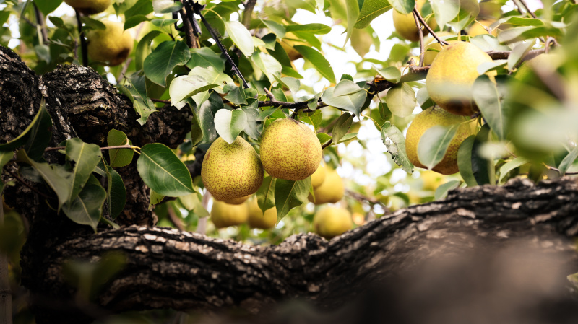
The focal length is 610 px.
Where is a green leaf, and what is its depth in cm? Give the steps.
Location: (490, 104)
Edges: (478, 76), (503, 138)
Apparent size = √((503 - 478)² + (138 - 76)²) = 67 px
True size ≈ 6.8 cm
Distance from the camera = focal length × true size / apparent size = 610 × 6.8 / 67 = 61.9 cm
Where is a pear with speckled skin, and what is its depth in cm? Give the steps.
Location: (231, 169)
Edges: (220, 137), (240, 196)
Apparent size = √((240 - 220)² + (196 - 137)²) = 62 px
True size ≈ 8.5 cm
Distance from the camera = focal length × true size / apparent size = 610 × 8.5 / 62 = 83.6 cm
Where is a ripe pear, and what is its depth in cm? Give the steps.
Location: (456, 77)
Edges: (447, 110), (464, 42)
Apparent size = √((464 - 447)² + (110 - 42)²) = 70 px
True size ≈ 8.1 cm
Distance from the camera = focal length × true size / apparent size = 610 × 8.1 / 70 = 70.6 cm
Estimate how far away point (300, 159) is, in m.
0.799
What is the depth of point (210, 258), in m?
0.799
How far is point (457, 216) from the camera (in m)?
0.704
